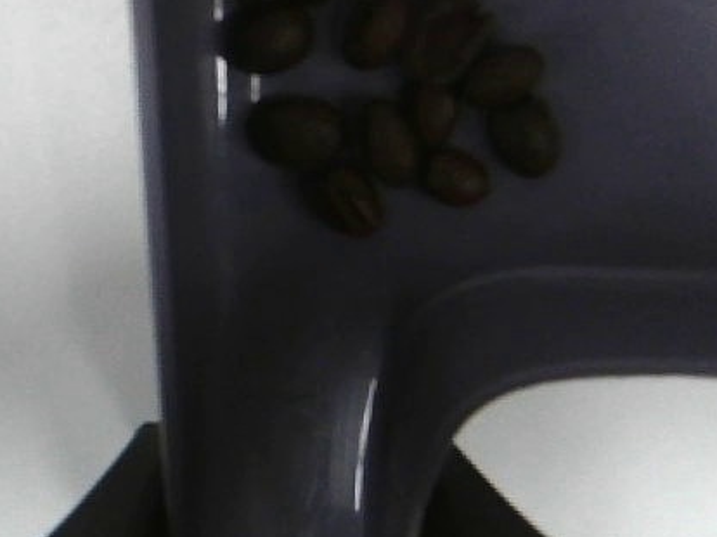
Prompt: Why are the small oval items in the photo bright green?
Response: The small oval items are not bright green; they are dark brown.

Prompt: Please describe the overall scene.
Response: A dark grey, scoop-like object with a raised rim extends across the view and holds a cluster of brown items resembling coffee beans near the top. The surface behind it is pale and plain. Dark shapes, possibly parts of the gripper, are visible at the bottom edge.

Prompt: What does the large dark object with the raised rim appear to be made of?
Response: Smooth, slightly shiny plastic

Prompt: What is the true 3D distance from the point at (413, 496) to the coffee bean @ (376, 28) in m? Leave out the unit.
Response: 0.057

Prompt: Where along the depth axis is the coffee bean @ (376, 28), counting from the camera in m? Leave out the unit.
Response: 0.101

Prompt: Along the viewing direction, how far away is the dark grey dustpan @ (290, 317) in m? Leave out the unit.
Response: 0.115

